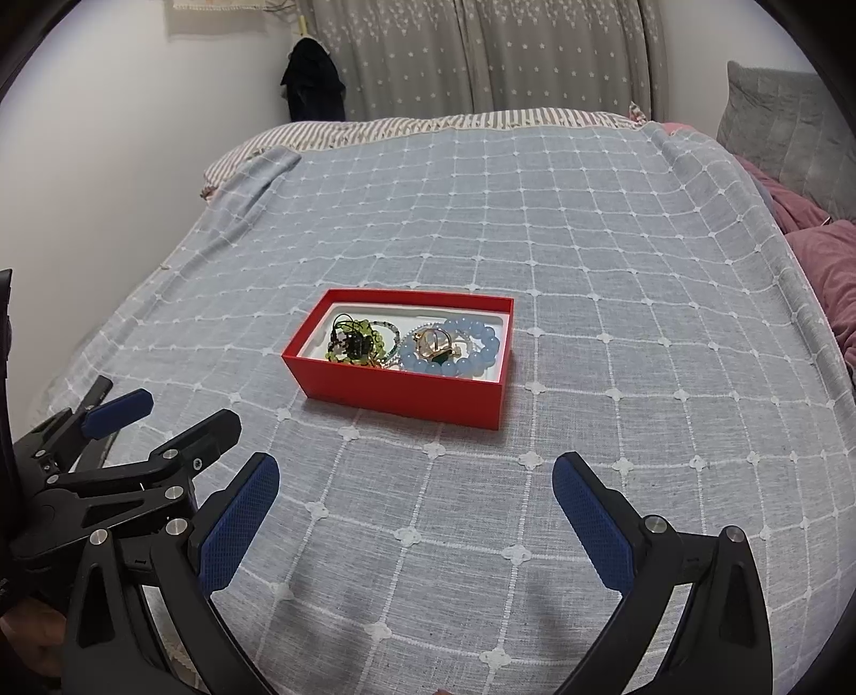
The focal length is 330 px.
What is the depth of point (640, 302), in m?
0.32
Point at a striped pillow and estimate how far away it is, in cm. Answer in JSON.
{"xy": [301, 136], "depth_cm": 84.2}
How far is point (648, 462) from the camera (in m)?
0.20
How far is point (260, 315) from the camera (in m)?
0.42
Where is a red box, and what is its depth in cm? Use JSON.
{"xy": [426, 396], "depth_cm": 24.0}
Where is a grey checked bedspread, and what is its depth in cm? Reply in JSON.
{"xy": [414, 556], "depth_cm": 18.7}
